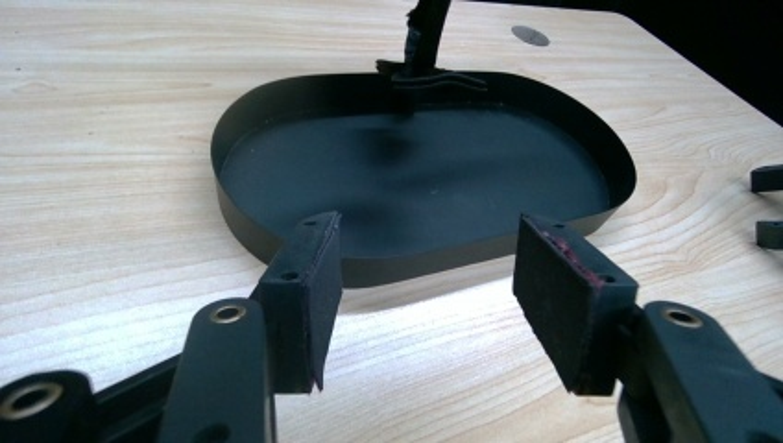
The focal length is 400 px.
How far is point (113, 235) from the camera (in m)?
0.202
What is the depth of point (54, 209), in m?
0.203
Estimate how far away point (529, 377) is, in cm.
20.4
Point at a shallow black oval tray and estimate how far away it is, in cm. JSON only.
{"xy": [433, 161], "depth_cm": 29.0}
